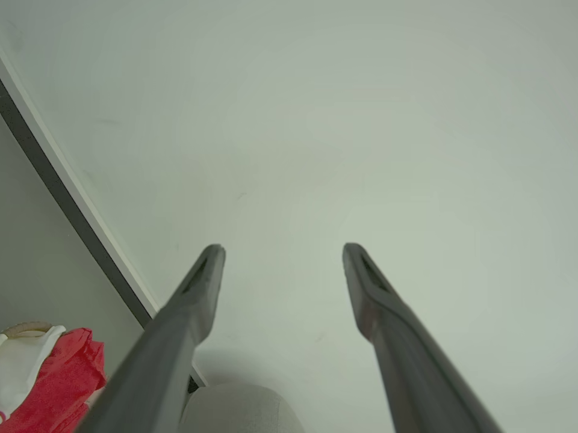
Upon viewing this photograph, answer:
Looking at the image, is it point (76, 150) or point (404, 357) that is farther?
point (76, 150)

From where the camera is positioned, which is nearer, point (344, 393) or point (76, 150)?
point (76, 150)

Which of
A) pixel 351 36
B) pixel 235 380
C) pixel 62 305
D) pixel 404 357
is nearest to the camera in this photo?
pixel 404 357

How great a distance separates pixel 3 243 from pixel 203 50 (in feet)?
1.557

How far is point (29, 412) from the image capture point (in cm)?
32.3

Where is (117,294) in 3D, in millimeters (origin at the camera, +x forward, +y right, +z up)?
(689, -422, -192)

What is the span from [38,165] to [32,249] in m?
0.171

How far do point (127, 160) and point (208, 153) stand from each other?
0.161 meters

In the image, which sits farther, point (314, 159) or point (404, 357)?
point (314, 159)

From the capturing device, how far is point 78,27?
45.9 cm

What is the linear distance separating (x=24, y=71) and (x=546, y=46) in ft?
2.899

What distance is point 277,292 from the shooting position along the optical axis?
69.4cm

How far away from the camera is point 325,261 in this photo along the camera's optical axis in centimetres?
65.6

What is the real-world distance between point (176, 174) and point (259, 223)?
0.632 ft

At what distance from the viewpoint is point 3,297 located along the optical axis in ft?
1.446

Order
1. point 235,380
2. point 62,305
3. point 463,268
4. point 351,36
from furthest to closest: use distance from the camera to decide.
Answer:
point 235,380 > point 463,268 > point 62,305 > point 351,36

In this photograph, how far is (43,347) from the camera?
326 mm

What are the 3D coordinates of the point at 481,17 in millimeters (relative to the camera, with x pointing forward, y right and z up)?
(464, 301, 312)

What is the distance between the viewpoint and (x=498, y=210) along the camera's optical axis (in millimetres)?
604

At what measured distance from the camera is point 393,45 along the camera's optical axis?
481mm

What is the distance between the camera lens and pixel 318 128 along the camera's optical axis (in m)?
0.534

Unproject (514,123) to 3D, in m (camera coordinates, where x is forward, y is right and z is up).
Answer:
(0.532, 0.402, 0.166)

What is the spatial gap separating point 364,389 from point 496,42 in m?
0.880
